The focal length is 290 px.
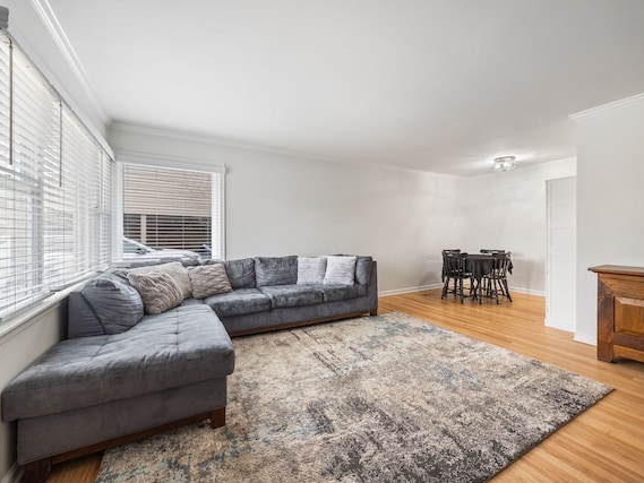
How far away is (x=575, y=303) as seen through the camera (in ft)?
11.4

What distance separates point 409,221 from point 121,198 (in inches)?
190

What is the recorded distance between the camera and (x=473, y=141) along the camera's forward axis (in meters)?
4.14

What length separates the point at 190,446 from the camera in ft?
5.47

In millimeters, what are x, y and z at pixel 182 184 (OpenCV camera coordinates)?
(-1878, -766, 4052)

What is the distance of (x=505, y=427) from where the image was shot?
5.70 ft

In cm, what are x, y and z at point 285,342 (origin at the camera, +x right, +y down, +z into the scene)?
(-39, 111, 326)

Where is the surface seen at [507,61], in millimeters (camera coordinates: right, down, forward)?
(1445, -1397, 2224)

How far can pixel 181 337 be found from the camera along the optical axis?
78.0 inches

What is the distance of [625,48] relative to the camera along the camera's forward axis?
2.02m

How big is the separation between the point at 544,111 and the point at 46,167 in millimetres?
4429

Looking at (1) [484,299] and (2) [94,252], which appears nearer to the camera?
(2) [94,252]

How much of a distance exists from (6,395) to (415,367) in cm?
258

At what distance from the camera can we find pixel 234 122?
3.56 meters

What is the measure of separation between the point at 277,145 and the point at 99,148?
2.14m

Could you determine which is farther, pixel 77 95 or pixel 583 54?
pixel 77 95

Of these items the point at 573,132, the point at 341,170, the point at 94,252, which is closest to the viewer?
the point at 94,252

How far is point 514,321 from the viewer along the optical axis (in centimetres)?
385

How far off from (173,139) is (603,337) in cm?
527

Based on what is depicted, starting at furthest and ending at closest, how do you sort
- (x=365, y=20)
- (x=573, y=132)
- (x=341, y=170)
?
(x=341, y=170) > (x=573, y=132) > (x=365, y=20)

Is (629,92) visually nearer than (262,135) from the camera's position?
Yes

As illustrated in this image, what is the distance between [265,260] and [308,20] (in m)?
2.96

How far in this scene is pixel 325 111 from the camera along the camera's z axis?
3200 millimetres
